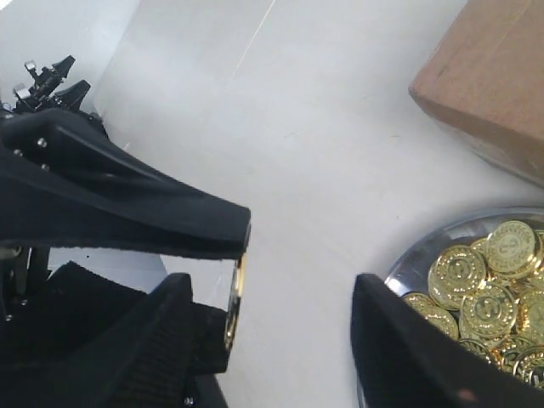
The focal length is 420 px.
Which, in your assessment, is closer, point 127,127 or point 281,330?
point 281,330

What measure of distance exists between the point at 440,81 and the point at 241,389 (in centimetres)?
34.4

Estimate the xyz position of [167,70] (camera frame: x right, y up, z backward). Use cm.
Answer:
(-25.9, 29.1, -104.8)

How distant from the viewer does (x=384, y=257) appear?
348 mm

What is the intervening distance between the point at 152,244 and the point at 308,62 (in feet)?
1.602

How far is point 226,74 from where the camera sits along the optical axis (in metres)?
0.753

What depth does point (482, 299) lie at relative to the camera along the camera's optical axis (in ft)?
0.873

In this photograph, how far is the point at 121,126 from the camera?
3.850 feet

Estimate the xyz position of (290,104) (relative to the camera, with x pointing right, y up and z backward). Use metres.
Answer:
(0.026, 0.111, -0.553)

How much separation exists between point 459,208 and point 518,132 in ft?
0.432

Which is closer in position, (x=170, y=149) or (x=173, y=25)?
(x=170, y=149)

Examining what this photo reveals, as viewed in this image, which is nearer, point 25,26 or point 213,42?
point 213,42

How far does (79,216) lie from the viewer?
0.352 ft

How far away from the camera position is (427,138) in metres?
0.363

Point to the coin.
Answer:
(235, 293)

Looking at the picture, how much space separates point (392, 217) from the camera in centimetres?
35.9

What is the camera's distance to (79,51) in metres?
1.500

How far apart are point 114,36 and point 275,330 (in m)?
1.429
